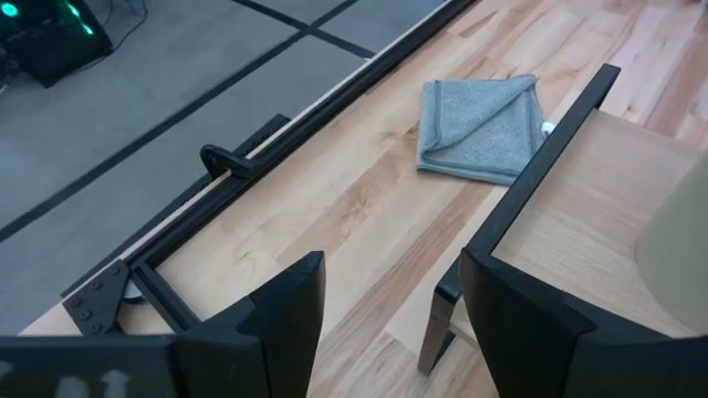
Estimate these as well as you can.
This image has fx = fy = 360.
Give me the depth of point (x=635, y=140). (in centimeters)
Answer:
The distance from the camera to point (x=635, y=140) is 24.1 cm.
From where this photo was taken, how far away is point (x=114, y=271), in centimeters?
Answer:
Point (x=114, y=271) sits 35.1 cm from the camera.
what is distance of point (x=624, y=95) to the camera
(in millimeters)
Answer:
From the lens, point (x=624, y=95) is about 475 mm away.
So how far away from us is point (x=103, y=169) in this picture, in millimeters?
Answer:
The z-distance from the camera to point (x=103, y=169) is 1643 mm.
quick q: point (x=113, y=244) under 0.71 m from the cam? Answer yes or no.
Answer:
No.
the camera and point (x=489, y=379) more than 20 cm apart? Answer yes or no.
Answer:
Yes.
